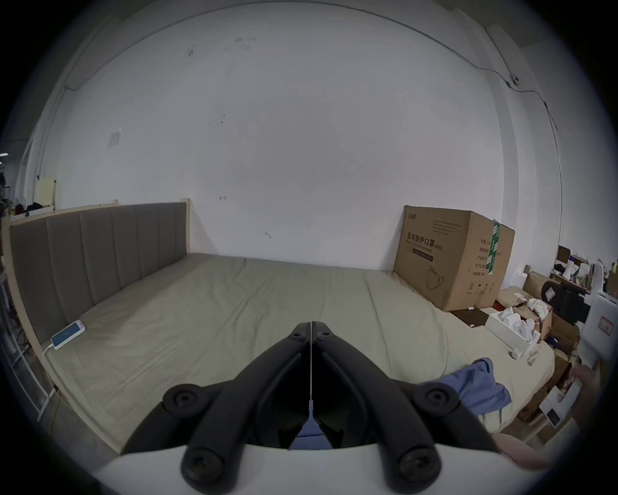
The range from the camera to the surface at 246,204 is 44.1 inches.
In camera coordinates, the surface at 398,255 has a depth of 48.3 inches.
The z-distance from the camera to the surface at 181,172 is 40.3 inches.
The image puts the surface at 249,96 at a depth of 37.0 inches.
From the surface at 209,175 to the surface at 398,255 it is 56.7 inches.
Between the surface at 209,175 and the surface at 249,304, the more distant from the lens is the surface at 209,175.
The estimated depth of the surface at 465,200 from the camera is 46.1 inches.
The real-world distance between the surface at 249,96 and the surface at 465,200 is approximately 74.7 inches.
